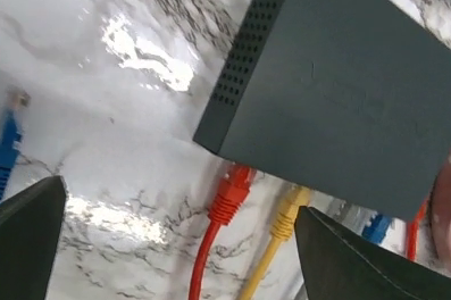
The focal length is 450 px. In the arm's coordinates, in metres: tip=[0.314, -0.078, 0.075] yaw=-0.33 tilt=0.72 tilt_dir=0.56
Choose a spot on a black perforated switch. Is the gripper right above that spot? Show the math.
Black perforated switch: at (340, 98)
Where the gripper would land: (114, 162)
Gap right in the picture ≈ 0.106 m
Gap up in the picture ≈ 0.024 m
Picture right, in the arm's axes = (cos(yaw), sin(yaw)) = (cos(-0.33), sin(-0.33)) = (0.946, -0.324)
Picture up, in the arm's axes = (-sin(yaw), cos(yaw)) = (0.324, 0.946)
Move = gap right × picture right + gap up × picture up = 0.106 × (0.946, -0.324) + 0.024 × (0.324, 0.946) = (0.108, -0.012) m
New position = tip + move = (0.314, -0.078) + (0.108, -0.012) = (0.422, -0.090) m
Distance to move = √(0.108² + (-0.012)²) = 0.109 m
Lined up (within 0.02 m)? 0.109 ≥ 0.02, so no
